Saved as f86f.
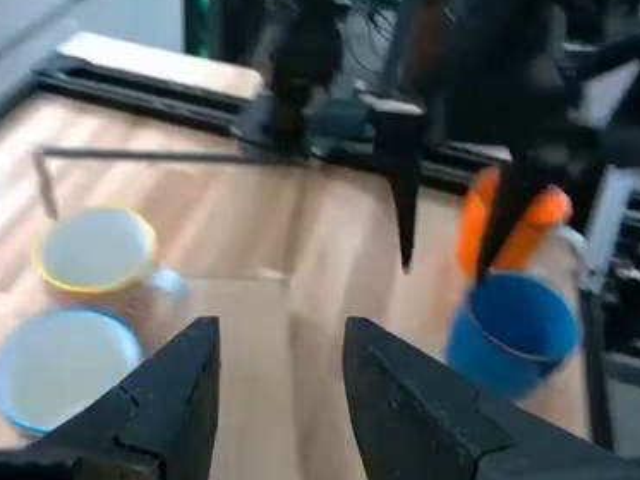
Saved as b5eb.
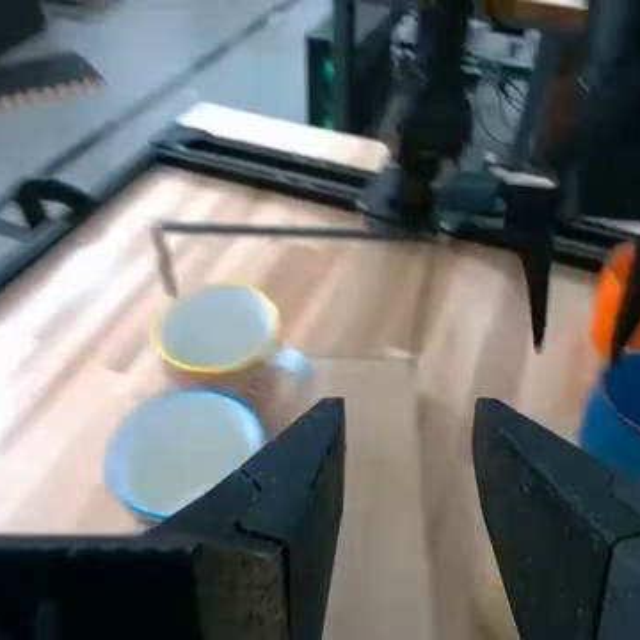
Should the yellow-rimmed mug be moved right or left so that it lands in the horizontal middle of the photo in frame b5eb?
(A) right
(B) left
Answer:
A
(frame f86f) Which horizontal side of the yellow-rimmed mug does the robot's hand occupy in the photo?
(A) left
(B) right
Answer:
B
